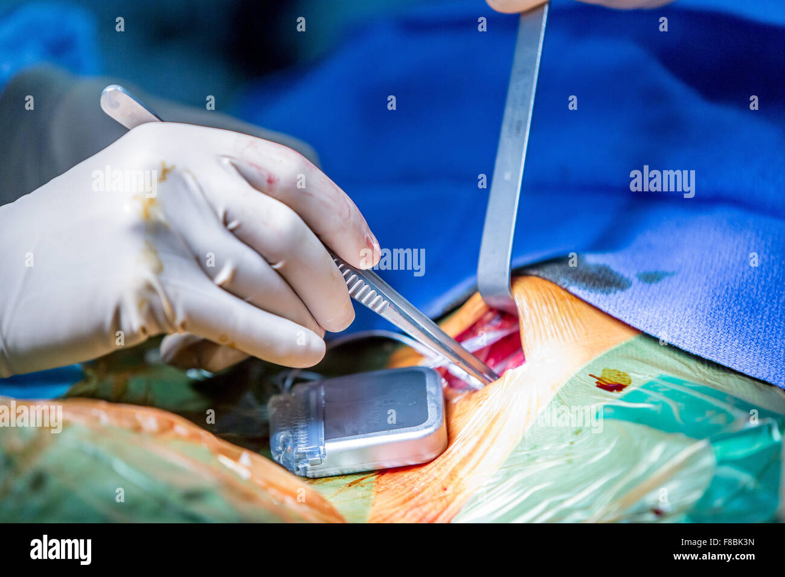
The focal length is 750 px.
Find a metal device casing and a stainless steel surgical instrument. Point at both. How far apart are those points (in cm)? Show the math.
Metal device casing: at (360, 423), depth ≈ 23.6 cm
Stainless steel surgical instrument: at (352, 276), depth ≈ 24.7 cm
Difference in the image plane ≈ 4.7 cm
Depth difference = 24.7 - 23.6 = 1.1 cm
Straight-line distance = √(difference in the image plane² + depth difference²) = √(4.7² + 1.1²) = 4.8 cm
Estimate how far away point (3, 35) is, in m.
0.283
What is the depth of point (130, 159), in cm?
22.7
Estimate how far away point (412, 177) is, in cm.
31.9
